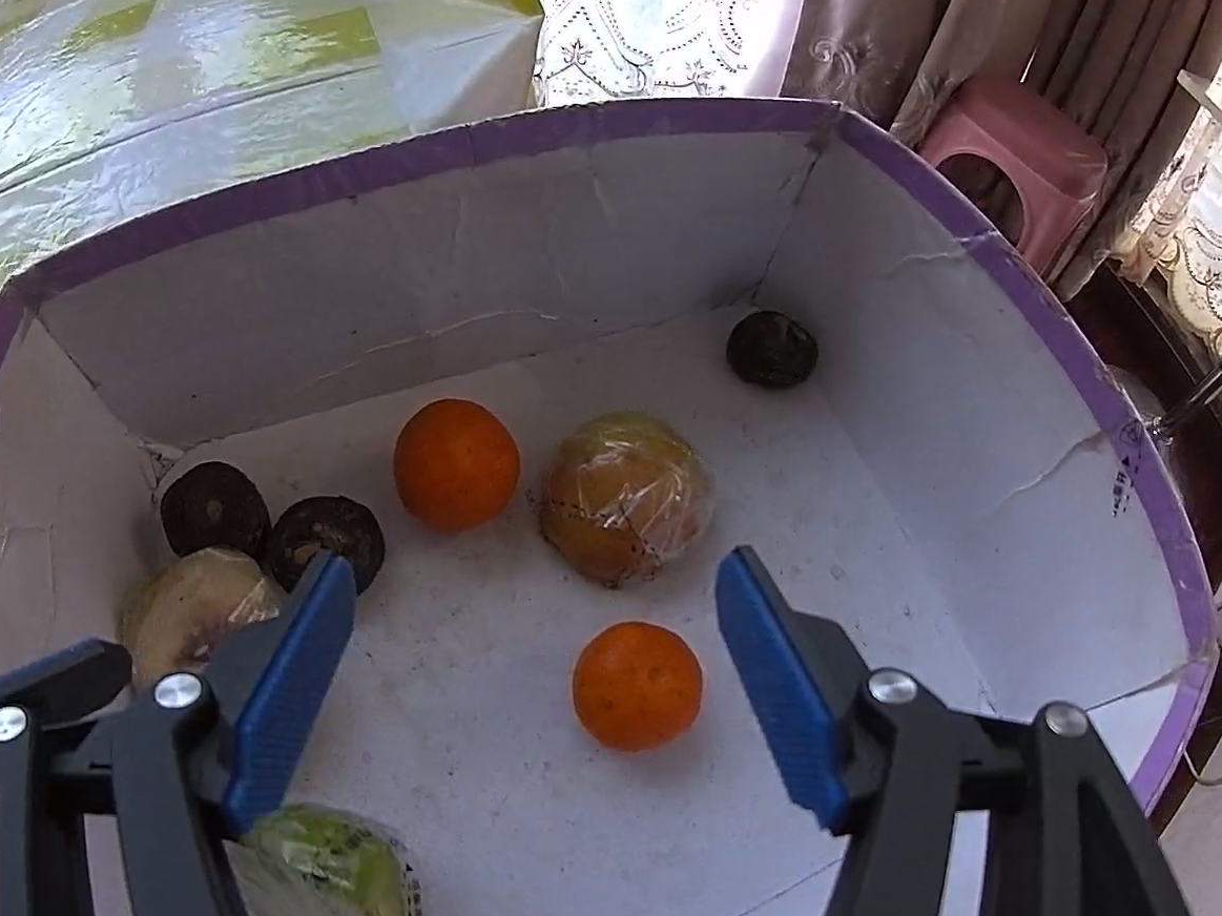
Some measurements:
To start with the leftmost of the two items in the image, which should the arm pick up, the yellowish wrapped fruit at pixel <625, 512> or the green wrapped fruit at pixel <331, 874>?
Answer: the green wrapped fruit
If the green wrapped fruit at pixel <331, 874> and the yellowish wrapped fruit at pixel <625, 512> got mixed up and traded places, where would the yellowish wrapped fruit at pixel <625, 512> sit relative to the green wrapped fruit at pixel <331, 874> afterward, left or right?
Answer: left
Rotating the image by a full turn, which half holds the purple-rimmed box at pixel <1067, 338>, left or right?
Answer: right
